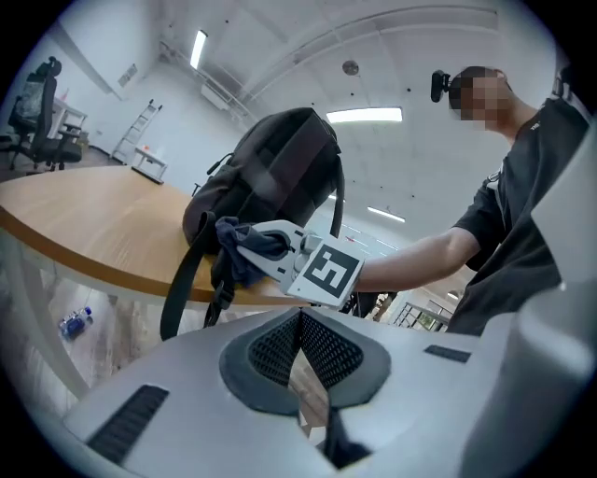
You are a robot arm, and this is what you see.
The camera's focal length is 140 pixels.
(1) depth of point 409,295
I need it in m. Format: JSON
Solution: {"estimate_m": 4.08}
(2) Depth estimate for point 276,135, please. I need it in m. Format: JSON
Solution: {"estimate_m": 0.25}
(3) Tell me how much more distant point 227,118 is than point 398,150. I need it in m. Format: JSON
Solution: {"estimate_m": 0.70}
